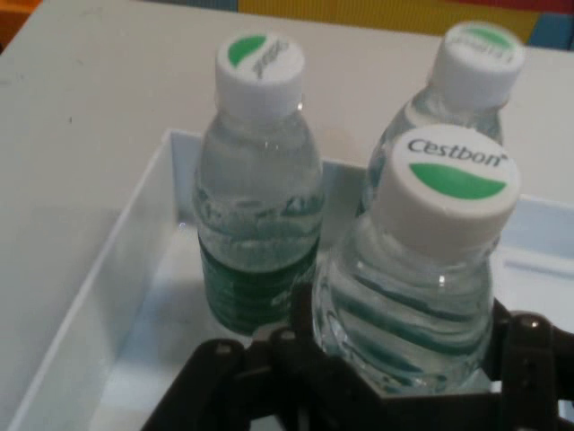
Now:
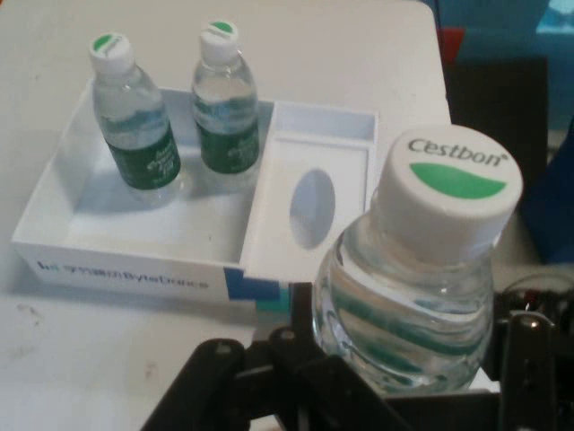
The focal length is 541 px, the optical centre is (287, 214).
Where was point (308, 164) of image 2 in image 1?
out of view
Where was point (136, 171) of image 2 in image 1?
[248, 307]
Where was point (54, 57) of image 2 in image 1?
[101, 94]
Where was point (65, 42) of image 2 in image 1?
[119, 76]
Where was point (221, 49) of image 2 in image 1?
[494, 85]
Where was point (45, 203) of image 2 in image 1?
[68, 360]
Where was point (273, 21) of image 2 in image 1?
[415, 70]
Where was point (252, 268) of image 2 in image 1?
out of view
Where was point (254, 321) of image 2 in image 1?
out of view
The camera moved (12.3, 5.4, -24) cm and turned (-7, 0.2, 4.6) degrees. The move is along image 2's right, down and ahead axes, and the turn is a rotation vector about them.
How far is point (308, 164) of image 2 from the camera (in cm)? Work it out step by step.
In image 1: out of view, so can't triangulate
Estimated depth ≈ 50.9 cm
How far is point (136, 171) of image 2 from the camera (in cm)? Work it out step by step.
In image 1: (248, 307)
Lens distortion: small
With the camera's turn undone = (248, 307) rotated by (7, -0.2, -4.6) degrees = (251, 243)
Parallax in x = 251 − 136 = 115 px
Pixels from centre = 251 − 287 = -36 px
Depth = (focal length × move right − pixels from centre × move ahead) / parallax = (541 × 12.3 − (-36) × (-24)) / 115 = (6654.3 − 864) / 115 = 5790.3 / 115 = 50.4 cm
